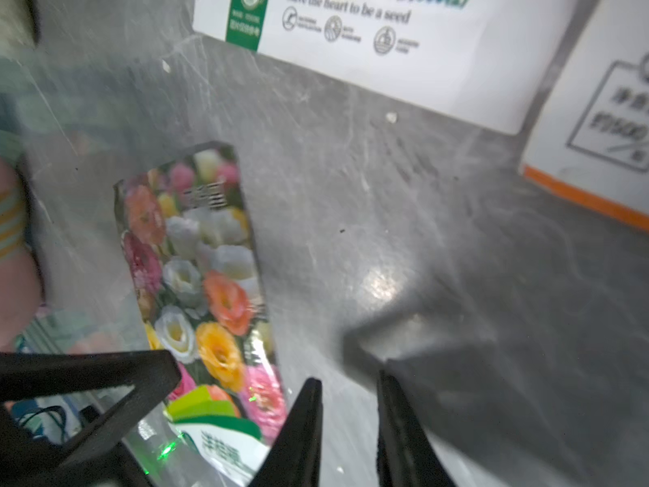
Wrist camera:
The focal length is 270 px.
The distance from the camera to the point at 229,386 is 0.138 m.
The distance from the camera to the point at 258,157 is 0.094 m.
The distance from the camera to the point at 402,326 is 0.082 m.
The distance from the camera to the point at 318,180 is 0.084 m.
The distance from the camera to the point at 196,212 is 0.119 m.
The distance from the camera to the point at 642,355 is 0.054 m.
